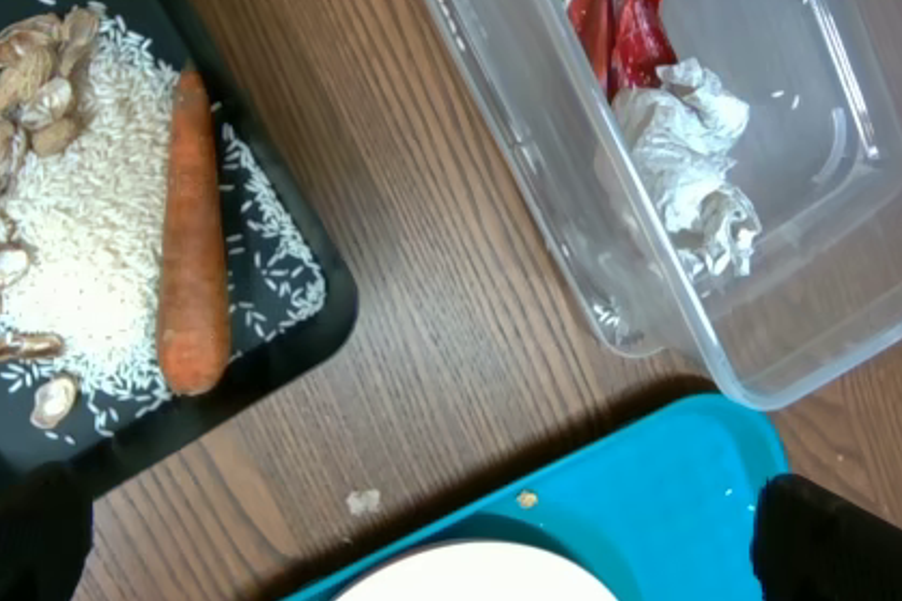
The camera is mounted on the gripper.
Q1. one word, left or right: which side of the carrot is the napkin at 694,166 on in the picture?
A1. right

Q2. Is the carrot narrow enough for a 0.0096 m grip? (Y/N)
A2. N

